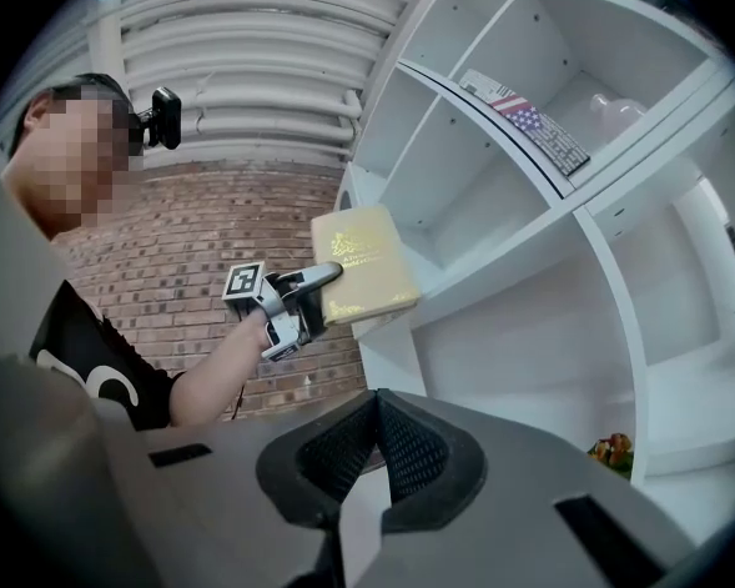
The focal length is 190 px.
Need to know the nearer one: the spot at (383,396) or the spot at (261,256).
The spot at (383,396).
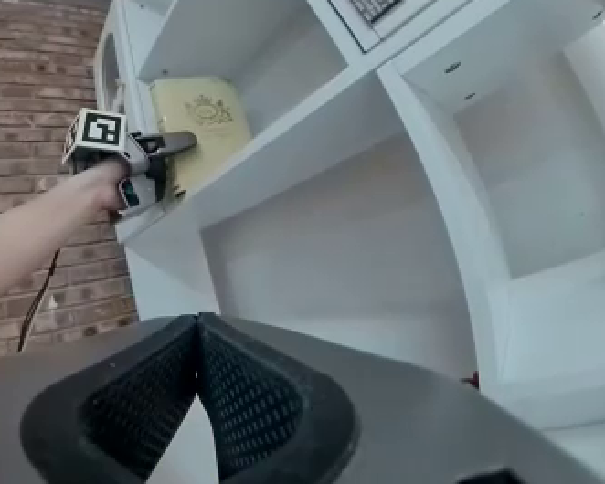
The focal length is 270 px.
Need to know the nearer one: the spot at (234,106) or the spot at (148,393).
The spot at (148,393).
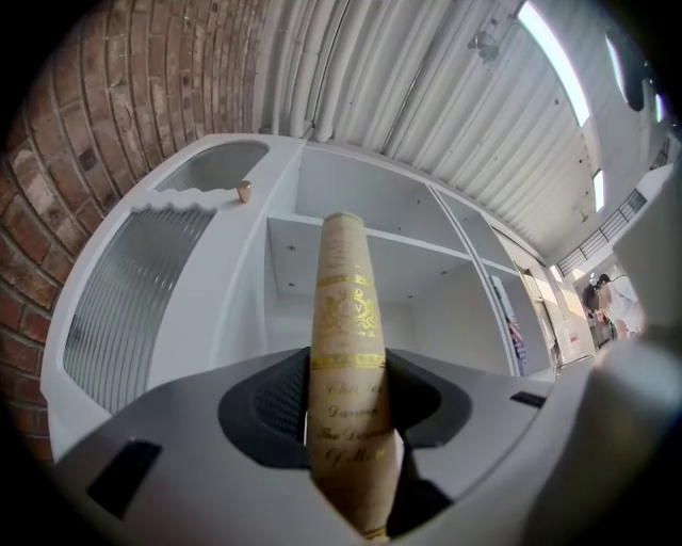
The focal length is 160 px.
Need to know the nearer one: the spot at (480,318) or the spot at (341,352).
The spot at (341,352).
